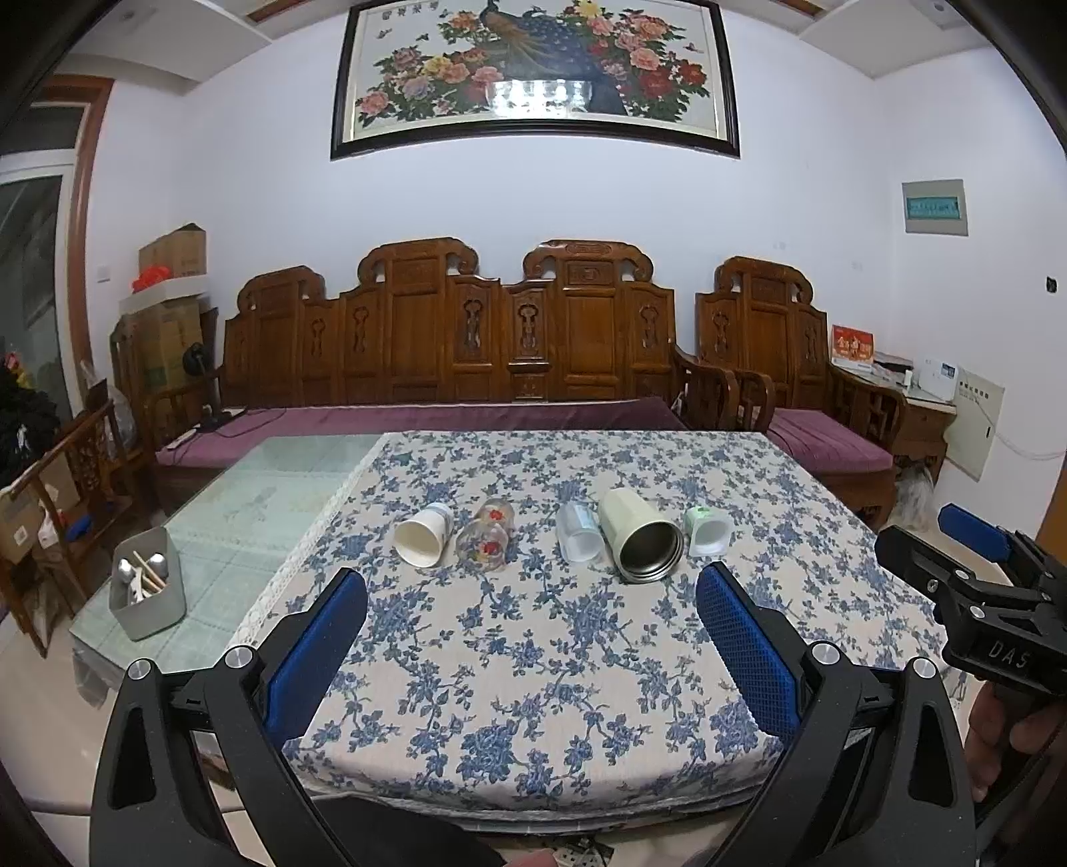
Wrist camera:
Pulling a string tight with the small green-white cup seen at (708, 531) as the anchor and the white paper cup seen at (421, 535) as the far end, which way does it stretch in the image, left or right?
Left.
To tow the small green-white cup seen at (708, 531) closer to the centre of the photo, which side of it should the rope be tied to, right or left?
Left.
